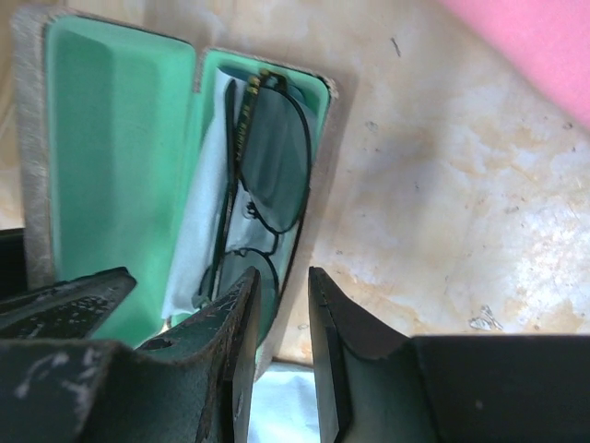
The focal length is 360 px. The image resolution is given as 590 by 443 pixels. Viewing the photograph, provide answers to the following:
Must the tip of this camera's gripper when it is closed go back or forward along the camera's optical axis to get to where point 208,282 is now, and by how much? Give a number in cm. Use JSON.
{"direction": "forward", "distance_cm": 4.2}

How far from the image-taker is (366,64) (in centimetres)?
14.4

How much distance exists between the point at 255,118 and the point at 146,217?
75 mm

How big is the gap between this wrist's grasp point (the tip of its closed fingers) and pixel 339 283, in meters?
0.039

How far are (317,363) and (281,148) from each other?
0.090 metres

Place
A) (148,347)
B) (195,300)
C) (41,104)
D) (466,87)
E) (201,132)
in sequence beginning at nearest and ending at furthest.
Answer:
(148,347)
(41,104)
(466,87)
(201,132)
(195,300)

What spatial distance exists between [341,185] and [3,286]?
0.484 feet

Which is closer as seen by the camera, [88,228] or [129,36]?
[129,36]

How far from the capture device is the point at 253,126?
155mm

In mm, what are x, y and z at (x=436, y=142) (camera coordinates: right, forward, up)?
(56, 142, 32)

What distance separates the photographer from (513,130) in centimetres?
13.0

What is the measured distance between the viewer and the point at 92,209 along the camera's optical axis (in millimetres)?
144

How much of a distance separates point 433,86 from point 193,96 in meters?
0.104

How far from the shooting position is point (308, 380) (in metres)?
0.197

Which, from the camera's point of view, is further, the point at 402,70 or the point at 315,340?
the point at 402,70

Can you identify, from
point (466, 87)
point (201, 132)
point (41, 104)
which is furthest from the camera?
point (201, 132)

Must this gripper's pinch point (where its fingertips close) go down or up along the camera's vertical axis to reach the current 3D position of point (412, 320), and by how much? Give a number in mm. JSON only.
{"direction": "down", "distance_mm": 24}

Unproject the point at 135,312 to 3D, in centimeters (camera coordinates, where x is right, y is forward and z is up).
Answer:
(-8.6, 19.3, -4.7)

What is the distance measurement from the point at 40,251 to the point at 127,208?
0.043m

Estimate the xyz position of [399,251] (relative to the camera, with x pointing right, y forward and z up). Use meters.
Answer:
(0.046, 0.160, -0.012)

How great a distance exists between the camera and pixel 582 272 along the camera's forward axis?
0.436ft

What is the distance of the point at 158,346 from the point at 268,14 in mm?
144

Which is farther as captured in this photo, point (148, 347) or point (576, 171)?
point (576, 171)

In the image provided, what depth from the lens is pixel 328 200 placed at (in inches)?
6.59

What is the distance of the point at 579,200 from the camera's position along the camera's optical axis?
0.127 meters

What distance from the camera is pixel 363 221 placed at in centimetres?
16.3

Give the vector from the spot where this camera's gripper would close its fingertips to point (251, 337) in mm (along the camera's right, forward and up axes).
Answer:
(-10, -35, -15)
